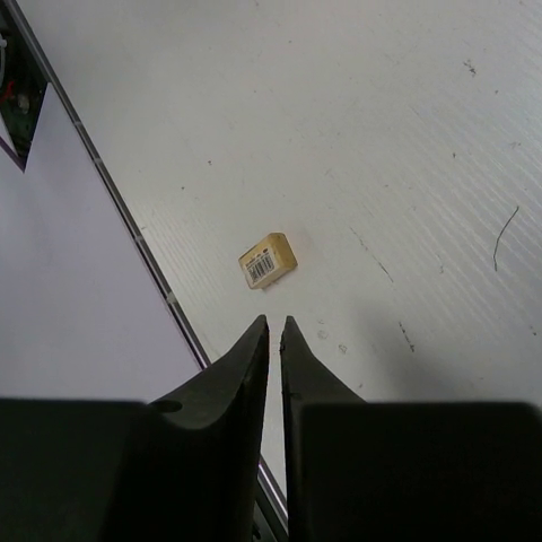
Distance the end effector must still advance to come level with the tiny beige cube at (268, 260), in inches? 3.6
